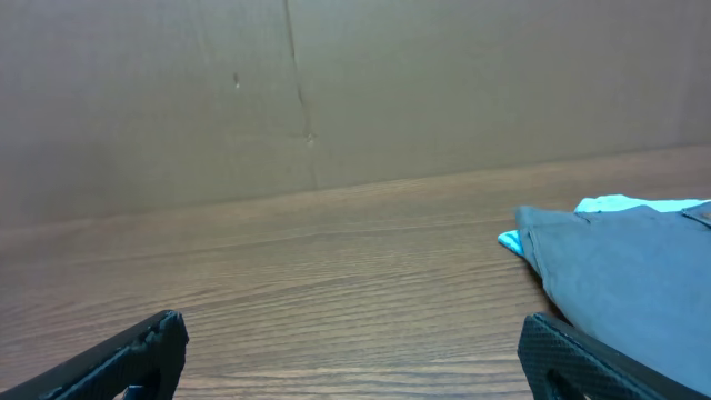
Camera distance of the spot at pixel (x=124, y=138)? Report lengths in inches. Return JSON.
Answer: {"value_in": 24.8}
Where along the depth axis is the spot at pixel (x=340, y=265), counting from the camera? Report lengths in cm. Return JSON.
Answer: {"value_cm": 43.6}
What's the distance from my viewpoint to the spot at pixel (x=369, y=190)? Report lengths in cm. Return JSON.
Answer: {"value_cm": 61.9}
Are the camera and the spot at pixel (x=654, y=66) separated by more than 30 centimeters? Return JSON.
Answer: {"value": true}
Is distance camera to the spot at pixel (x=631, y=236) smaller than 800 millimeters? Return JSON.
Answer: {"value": true}
